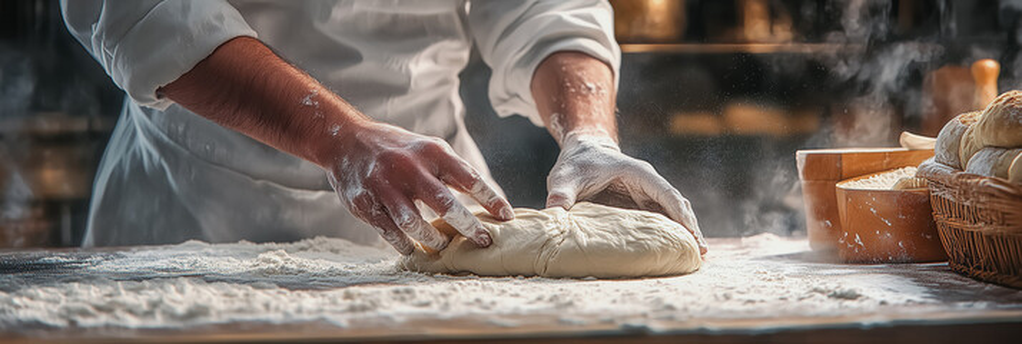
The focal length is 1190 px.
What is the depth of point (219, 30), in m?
1.12
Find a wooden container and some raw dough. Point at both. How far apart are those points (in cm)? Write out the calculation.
Wooden container: at (835, 172), depth ≈ 116.5 cm
Raw dough: at (570, 245), depth ≈ 103.6 cm
Gap in the image plane ≈ 27.3 cm
Depth gap = 116.5 − 103.6 = 12.9 cm
Straight-line distance = √(gap in the image plane² + depth gap²) = √(27.3² + 12.9²) = 30.2 cm
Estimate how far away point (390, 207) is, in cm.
101.8
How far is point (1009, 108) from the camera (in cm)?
96.3
